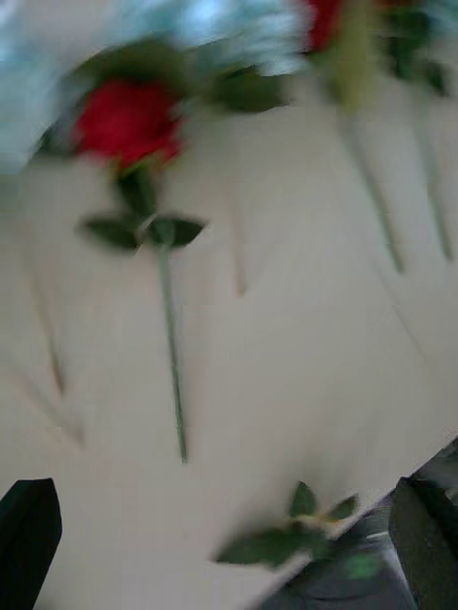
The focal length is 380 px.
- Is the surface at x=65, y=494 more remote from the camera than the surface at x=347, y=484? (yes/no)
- no
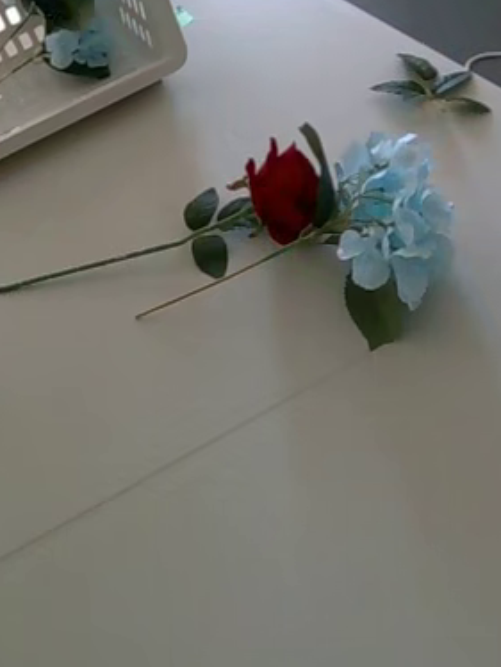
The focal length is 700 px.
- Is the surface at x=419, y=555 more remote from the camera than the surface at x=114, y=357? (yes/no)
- no
